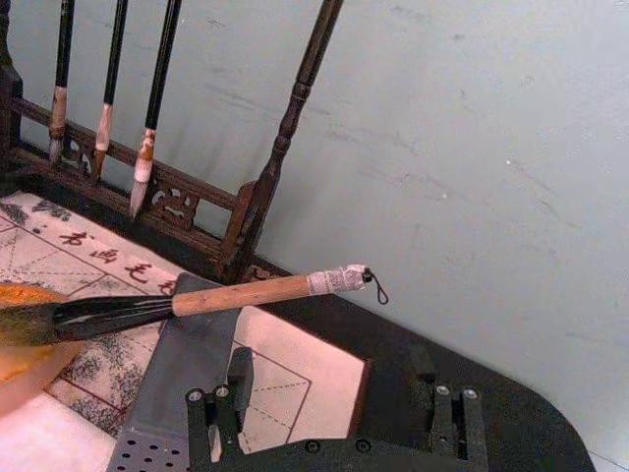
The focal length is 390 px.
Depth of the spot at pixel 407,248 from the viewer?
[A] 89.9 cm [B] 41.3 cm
B
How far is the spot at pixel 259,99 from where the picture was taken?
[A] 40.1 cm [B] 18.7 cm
A
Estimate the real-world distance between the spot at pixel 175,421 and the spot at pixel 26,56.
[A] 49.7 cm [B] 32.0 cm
A
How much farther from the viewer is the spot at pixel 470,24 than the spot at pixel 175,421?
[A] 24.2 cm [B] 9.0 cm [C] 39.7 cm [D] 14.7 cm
D
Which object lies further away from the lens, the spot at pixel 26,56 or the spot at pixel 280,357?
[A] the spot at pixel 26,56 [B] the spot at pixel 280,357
A
